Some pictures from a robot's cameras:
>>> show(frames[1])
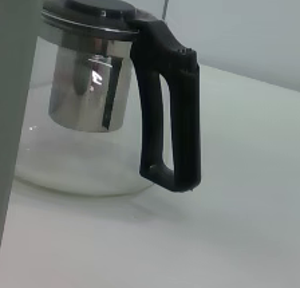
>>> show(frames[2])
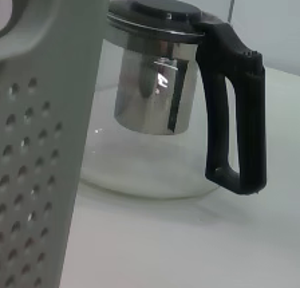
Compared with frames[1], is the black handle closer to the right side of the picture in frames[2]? yes
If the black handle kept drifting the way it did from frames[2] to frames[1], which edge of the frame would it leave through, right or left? left
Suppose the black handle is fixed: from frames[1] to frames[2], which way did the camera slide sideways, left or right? left
